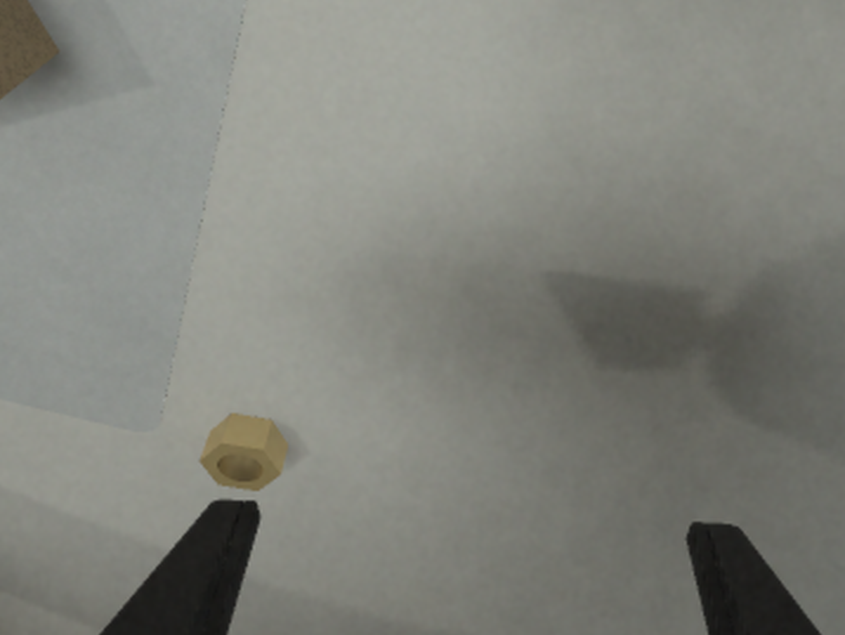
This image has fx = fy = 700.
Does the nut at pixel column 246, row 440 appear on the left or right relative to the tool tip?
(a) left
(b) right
a

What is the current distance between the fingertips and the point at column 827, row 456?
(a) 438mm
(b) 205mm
b

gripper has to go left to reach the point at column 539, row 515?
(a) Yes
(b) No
b

